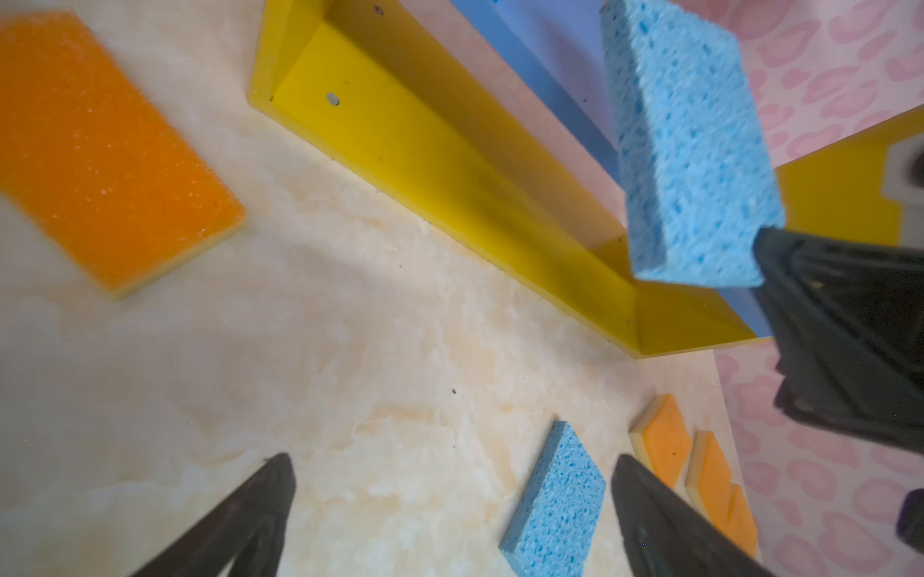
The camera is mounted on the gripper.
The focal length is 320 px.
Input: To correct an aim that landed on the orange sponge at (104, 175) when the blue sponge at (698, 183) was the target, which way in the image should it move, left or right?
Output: Right.
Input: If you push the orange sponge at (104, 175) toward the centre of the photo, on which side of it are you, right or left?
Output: Left.
